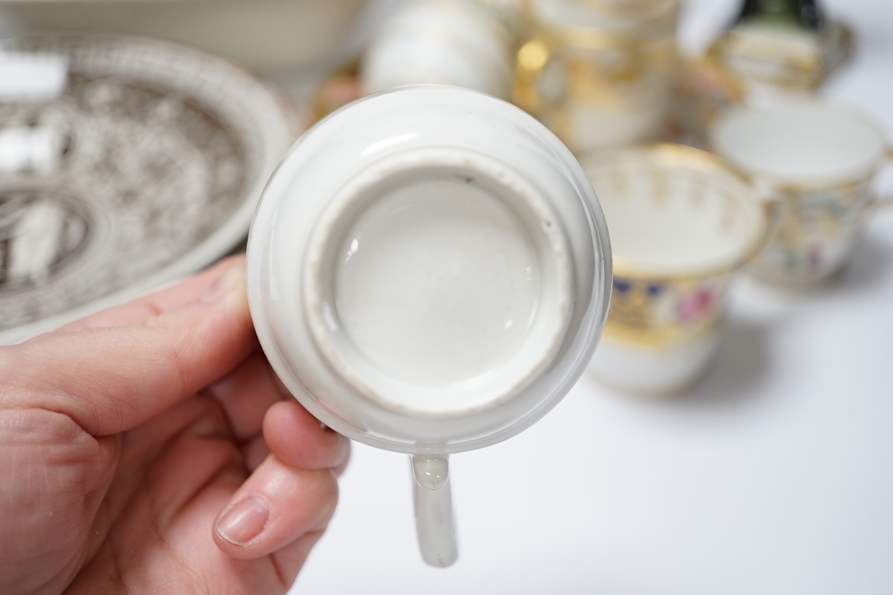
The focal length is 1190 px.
the floral painted cup at x=670, y=260 distance to camera - 384 mm.
